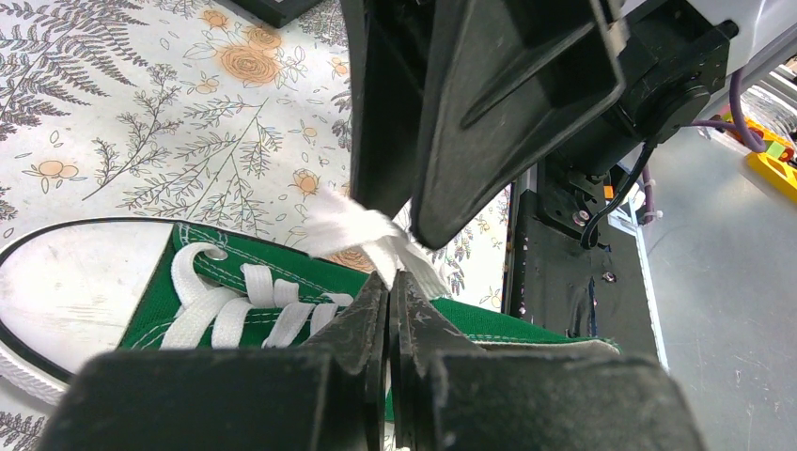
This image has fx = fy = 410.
sideways move needed to align with the small green canvas sneaker?
left: 10.0 cm

What's the distance from my viewpoint to the small green canvas sneaker?
15.5 cm

